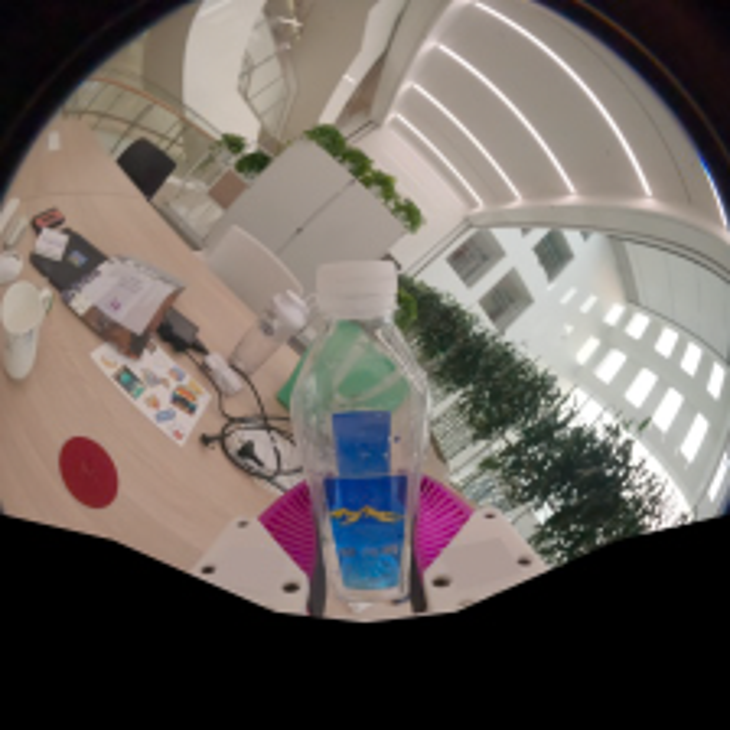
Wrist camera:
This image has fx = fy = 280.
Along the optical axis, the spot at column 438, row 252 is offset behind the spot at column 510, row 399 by 4.2 m.
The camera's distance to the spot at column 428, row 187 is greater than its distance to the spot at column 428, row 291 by 1.5 m.
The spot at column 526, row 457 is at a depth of 2.2 m.
